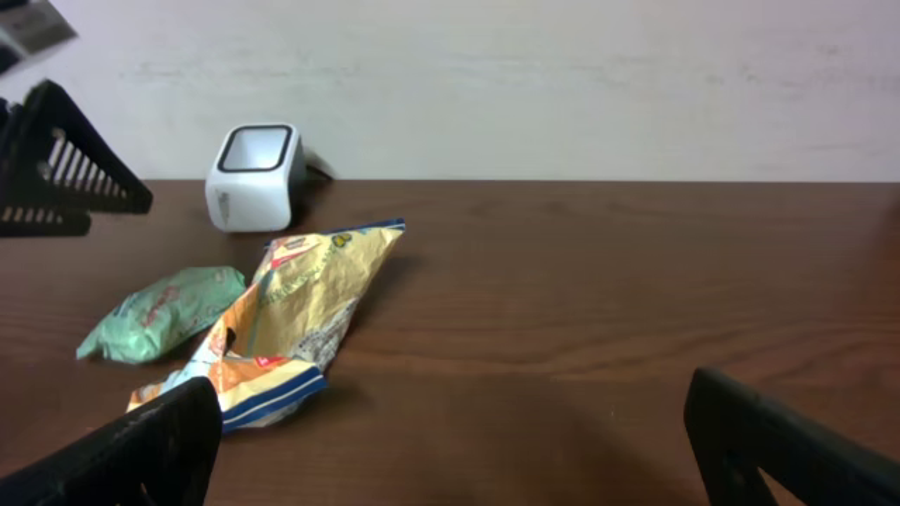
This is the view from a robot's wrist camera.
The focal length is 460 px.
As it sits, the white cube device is 3.3 inches tall.
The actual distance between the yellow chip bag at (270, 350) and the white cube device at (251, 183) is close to 8.8 inches.
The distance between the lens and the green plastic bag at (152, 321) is 12.6 inches.
